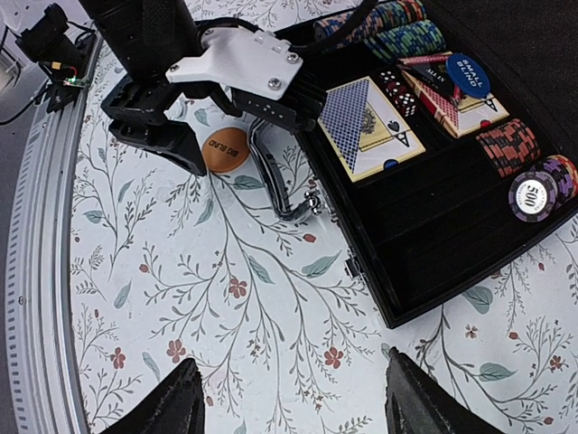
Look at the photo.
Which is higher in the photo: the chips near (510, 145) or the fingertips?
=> the chips near (510, 145)
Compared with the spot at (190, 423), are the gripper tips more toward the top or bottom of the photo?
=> top
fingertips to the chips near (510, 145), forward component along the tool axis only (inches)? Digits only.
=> 5.1
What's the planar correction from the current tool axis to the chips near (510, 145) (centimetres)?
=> 16.6 to the right, then 5.5 up
